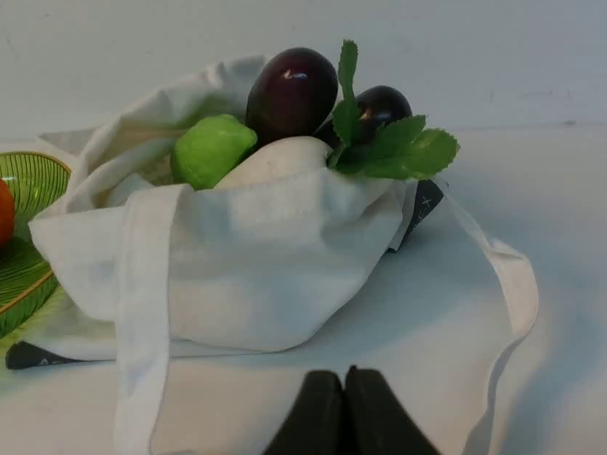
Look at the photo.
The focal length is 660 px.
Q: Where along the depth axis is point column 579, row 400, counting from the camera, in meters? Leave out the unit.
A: 0.11
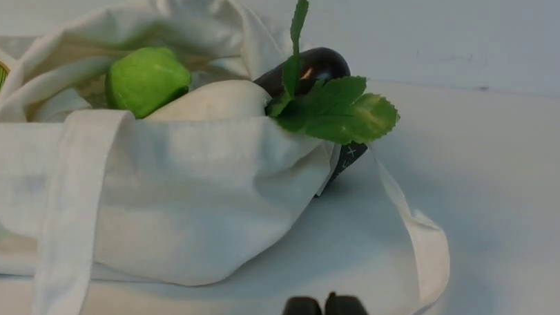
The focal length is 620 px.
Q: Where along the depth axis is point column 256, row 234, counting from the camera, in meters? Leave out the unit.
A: 0.33
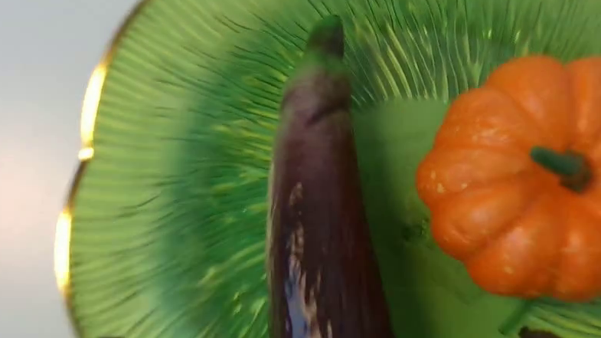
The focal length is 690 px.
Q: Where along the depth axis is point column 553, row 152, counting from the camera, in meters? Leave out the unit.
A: 0.22
